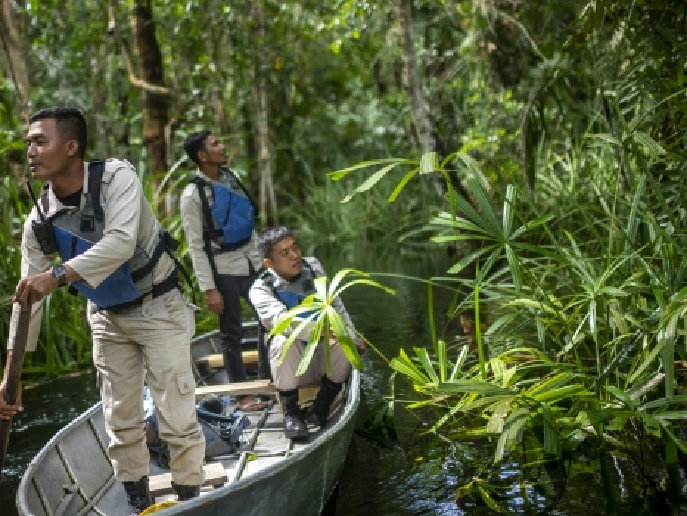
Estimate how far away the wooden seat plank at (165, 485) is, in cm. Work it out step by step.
Edge pixels: (149, 489), (226, 472)
Actual size ≈ 34.5 cm
Size in the image = √((226 − 149)² + (489 − 472)²) = 79 px
Focal length ≈ 970 px
Depth = focal length × actual size / size in the image = 970 × 34.5 / 79 = 423.6 cm
